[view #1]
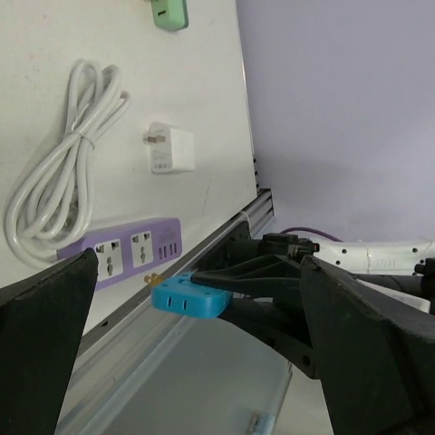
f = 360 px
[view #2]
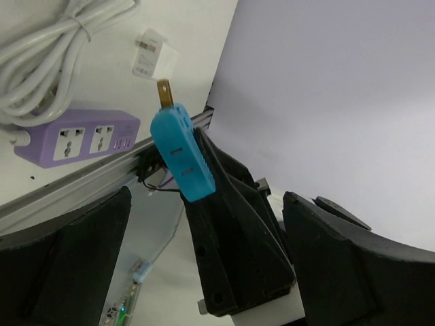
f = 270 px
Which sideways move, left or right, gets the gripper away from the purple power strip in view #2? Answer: right
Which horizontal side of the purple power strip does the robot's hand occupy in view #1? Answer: right
